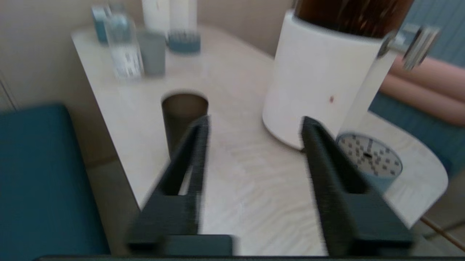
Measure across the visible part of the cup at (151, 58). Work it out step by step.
True size ≈ 12.3 cm
Edges: (151, 32), (151, 75)
Apparent size = 75 - 32 = 43 px
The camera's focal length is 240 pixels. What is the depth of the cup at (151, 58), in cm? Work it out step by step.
Depth = focal length × true size / apparent size = 240 × 12.3 / 43 = 68.7 cm
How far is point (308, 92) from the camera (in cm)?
42.1
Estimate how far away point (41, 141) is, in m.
0.856
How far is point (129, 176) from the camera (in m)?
0.400
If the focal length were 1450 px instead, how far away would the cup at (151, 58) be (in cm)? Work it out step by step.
Depth = focal length × true size / apparent size = 1450 × 12.3 / 43 = 414.8 cm
